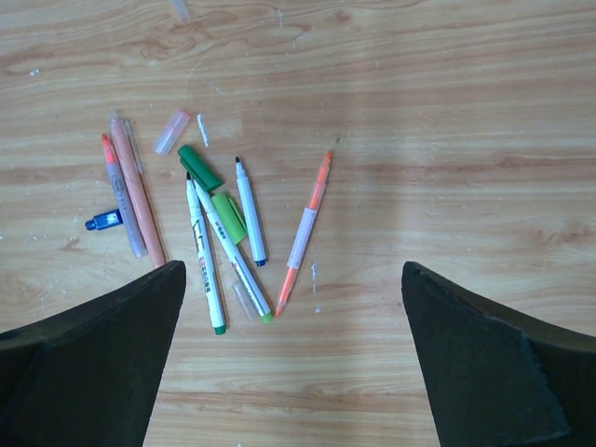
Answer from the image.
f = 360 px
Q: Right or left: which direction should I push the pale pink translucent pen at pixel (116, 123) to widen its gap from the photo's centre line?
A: left
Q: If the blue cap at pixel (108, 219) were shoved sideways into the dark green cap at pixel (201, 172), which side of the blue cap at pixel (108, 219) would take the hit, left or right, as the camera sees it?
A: right
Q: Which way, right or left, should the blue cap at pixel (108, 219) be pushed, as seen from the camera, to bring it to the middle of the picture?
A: right
